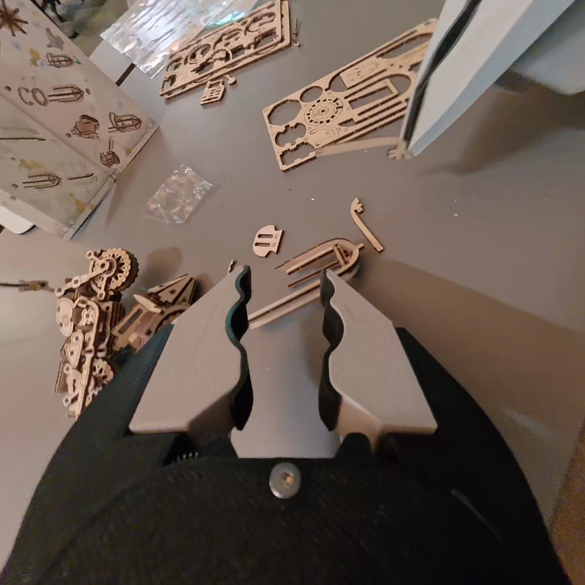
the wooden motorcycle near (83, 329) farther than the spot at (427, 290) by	0.027 metres
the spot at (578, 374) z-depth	0.125 metres
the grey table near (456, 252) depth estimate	0.162 metres
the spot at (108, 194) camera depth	0.309 metres
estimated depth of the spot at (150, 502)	0.046 metres
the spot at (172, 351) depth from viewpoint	0.082 metres
